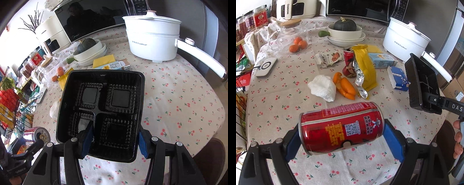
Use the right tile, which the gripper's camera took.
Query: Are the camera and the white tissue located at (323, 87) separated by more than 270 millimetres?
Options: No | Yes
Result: No
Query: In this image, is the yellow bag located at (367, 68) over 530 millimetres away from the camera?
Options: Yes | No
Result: No
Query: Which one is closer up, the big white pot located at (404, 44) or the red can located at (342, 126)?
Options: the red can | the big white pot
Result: the red can
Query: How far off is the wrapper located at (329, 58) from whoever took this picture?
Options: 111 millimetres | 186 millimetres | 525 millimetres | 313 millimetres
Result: 313 millimetres
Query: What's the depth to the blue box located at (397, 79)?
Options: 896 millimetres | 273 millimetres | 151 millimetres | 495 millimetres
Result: 273 millimetres
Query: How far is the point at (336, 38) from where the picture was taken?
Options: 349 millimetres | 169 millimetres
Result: 349 millimetres
